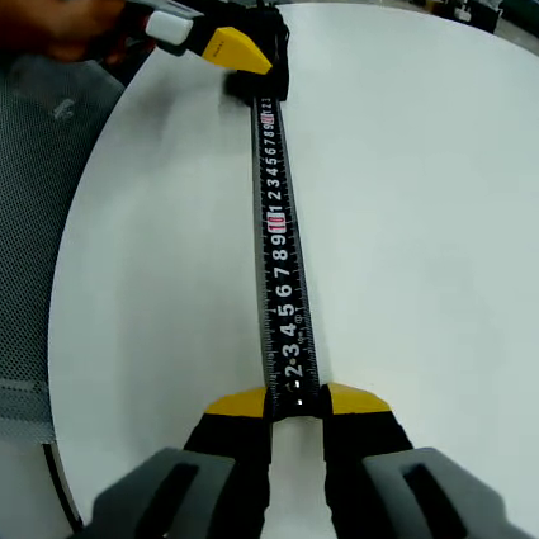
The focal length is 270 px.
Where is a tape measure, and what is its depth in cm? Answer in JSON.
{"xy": [291, 367], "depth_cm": 11.4}
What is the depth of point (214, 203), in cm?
17.3
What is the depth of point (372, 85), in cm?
22.4
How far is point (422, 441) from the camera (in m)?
0.112
